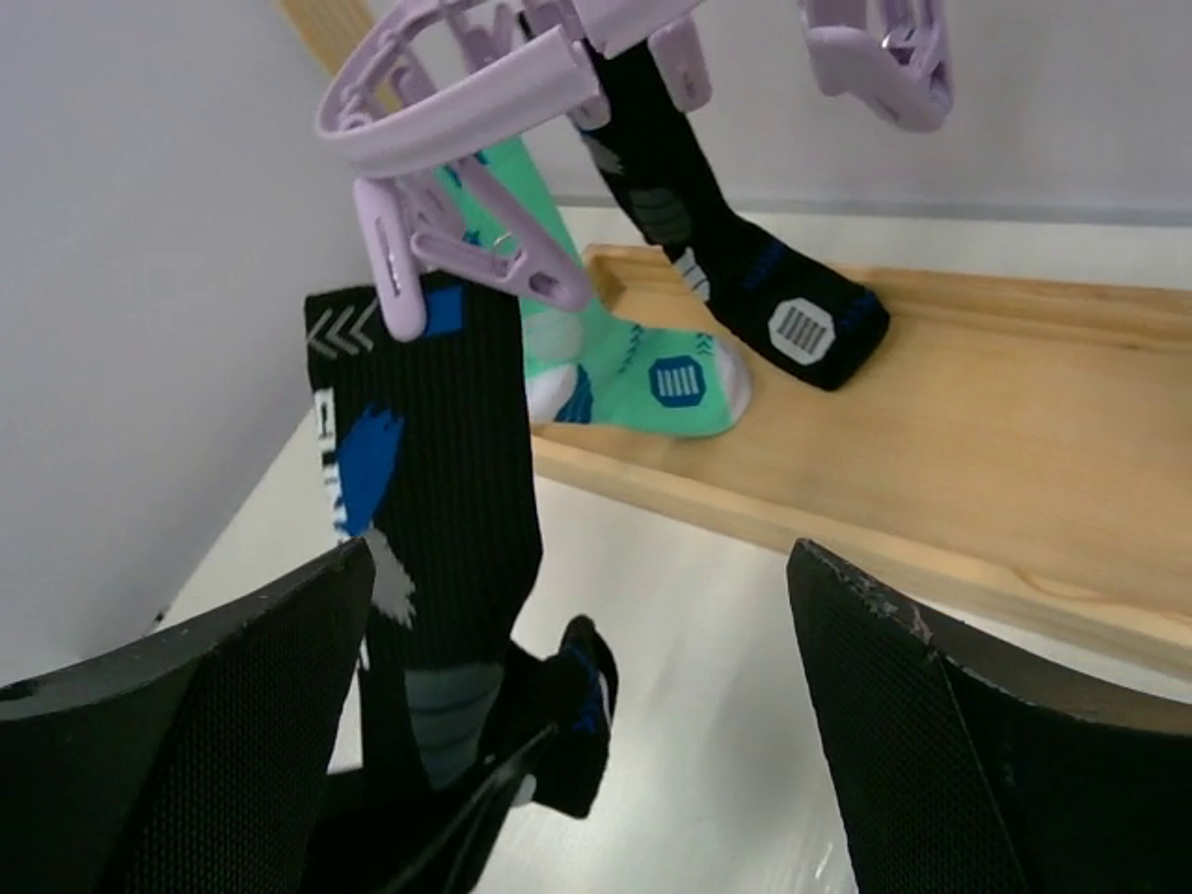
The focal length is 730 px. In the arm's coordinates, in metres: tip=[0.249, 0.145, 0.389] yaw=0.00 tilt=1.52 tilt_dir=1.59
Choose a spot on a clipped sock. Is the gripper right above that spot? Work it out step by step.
Clipped sock: pixel (438, 485)
Where the gripper would land: (828, 835)
Error right in the picture: about -0.073 m
Error up in the picture: about 0.066 m
Picture right, in the arm's axes = (cos(yaw), sin(yaw)) = (cos(0.00), sin(0.00)) = (1.000, 0.000)
Picture up, in the arm's axes = (-sin(yaw), cos(yaw)) = (0.000, 1.000)
Move = error right * picture right + error up * picture up = -0.073 * (1.000, 0.000) + 0.066 * (0.000, 1.000) = (-0.073, 0.066) m
New position = tip + move = (0.249, 0.145) + (-0.073, 0.066) = (0.176, 0.211) m
Distance to move = sqrt((-0.073)^2 + 0.066^2) = 0.098 m
Lined up (within 0.02 m)? 0.098 >= 0.02, so no
